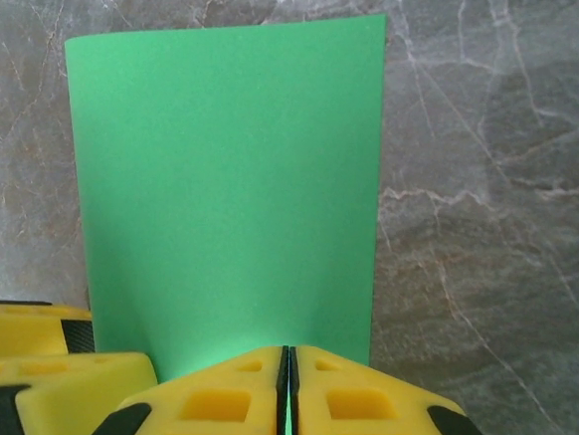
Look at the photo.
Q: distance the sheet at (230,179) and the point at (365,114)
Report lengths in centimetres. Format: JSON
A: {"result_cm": 3.8}
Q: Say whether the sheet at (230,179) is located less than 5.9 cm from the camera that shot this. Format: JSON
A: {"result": false}
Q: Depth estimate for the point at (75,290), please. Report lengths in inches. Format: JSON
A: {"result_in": 6.5}
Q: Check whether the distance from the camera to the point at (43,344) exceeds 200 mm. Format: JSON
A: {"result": false}
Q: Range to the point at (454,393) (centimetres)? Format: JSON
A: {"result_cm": 8.5}
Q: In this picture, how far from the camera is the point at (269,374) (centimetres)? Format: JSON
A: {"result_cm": 7.4}
